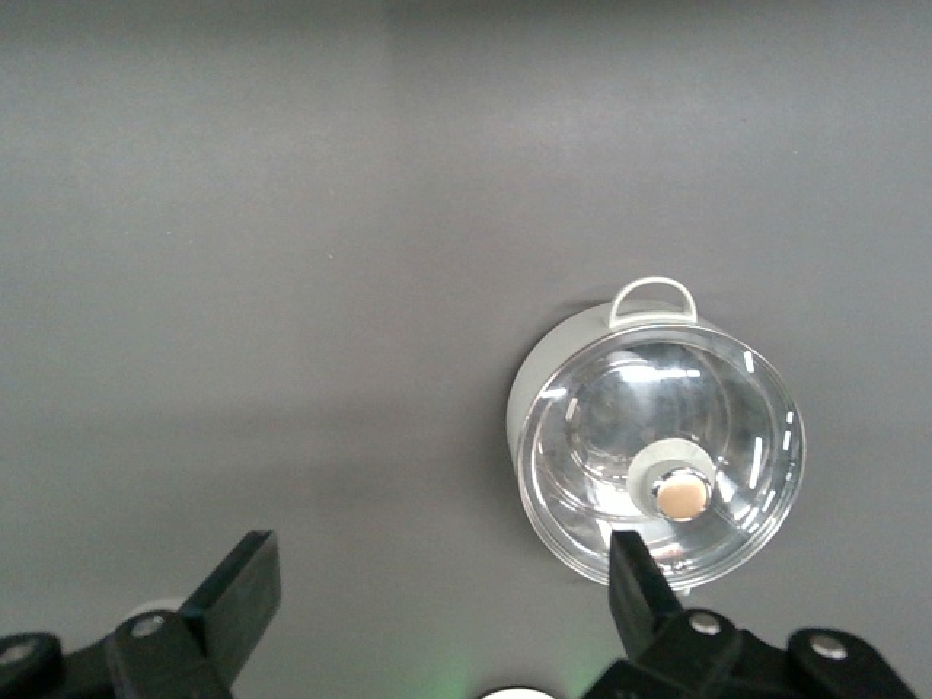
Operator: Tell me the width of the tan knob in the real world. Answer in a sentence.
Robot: A gripper closing on the tan knob needs an opening of about 39 mm.
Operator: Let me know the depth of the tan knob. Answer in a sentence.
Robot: The camera sees the tan knob at a depth of 417 mm.
